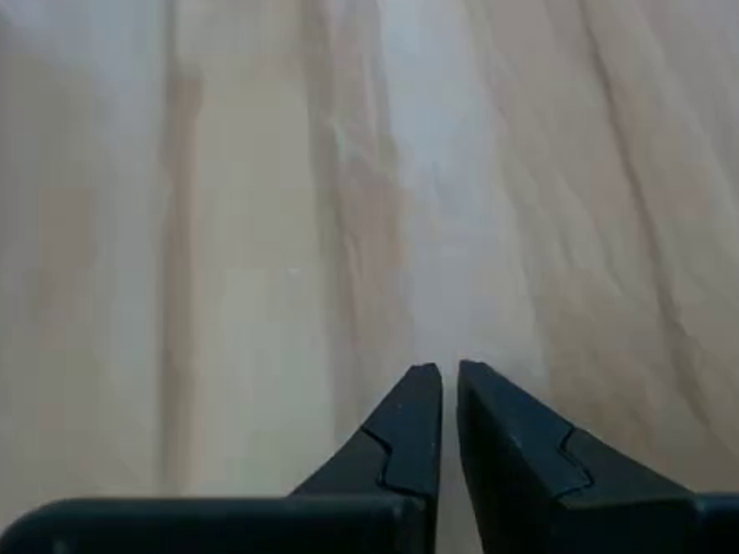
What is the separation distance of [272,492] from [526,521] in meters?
0.07

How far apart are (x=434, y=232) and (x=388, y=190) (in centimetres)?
1.7

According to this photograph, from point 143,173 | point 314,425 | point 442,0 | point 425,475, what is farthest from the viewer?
point 143,173

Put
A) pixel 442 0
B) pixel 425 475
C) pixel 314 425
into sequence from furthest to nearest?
pixel 442 0, pixel 314 425, pixel 425 475

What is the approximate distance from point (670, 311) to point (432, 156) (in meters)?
0.06

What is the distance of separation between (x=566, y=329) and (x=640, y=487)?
5.3 centimetres

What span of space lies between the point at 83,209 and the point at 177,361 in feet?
0.21

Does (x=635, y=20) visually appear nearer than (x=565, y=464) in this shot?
No

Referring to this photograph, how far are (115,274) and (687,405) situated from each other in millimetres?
145

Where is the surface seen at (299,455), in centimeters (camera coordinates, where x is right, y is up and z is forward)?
(-1.5, -3.9, 12.0)

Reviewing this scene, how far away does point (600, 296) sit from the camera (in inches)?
4.23

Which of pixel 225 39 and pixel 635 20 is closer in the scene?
pixel 635 20

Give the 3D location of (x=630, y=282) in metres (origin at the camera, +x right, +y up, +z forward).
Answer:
(0.052, -0.001, 0.106)

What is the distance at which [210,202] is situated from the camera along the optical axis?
151mm

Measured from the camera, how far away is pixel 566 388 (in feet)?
0.34

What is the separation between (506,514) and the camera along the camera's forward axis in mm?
75

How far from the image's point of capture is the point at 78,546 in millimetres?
37

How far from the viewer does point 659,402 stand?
0.10 m

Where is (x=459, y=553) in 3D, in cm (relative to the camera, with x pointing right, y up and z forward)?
(1.7, -5.3, 10.3)

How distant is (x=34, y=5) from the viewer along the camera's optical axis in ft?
0.69

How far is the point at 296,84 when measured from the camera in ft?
0.50

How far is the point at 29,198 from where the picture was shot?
0.588 feet

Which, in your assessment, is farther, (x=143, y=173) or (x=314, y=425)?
(x=143, y=173)
